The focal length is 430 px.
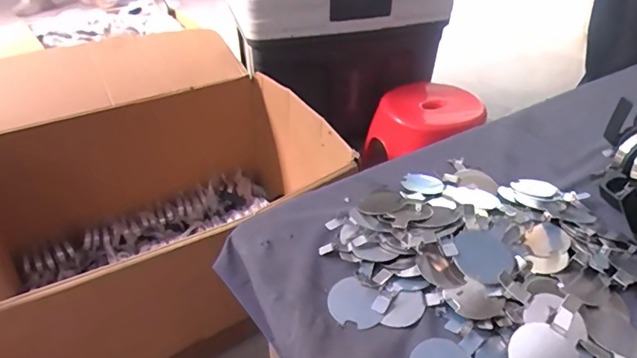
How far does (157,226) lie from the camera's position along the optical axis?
1.106m

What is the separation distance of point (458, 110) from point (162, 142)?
31.25 inches

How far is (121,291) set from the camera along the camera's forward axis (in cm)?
62.6

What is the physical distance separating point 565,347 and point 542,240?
126 mm

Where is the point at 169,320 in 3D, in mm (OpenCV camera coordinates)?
(-236, 224, 690)

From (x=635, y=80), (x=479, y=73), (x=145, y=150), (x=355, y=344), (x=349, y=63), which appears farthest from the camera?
(x=479, y=73)

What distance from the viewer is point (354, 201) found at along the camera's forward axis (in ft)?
1.760

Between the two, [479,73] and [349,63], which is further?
[479,73]

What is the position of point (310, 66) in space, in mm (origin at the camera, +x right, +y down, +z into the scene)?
(-21, -307, 1183)

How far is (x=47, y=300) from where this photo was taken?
0.579 metres

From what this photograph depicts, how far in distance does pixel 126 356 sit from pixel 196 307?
0.126 meters

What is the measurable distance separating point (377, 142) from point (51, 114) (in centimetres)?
92.0

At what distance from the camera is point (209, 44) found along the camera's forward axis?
108.4 centimetres

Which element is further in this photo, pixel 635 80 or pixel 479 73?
pixel 479 73

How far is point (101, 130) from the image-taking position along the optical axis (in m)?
0.959

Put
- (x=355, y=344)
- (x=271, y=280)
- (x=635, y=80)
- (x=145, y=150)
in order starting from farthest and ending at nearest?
(x=145, y=150), (x=635, y=80), (x=271, y=280), (x=355, y=344)

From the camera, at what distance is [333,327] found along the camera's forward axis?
400 mm

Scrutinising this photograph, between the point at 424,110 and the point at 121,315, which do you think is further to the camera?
the point at 424,110

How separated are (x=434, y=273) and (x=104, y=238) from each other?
0.871m

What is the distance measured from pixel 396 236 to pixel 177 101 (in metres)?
0.727

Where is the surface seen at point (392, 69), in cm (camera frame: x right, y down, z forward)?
(21.3, -31.4, 125.0)

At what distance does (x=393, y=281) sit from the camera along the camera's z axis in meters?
0.435

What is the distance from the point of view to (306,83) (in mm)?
1222
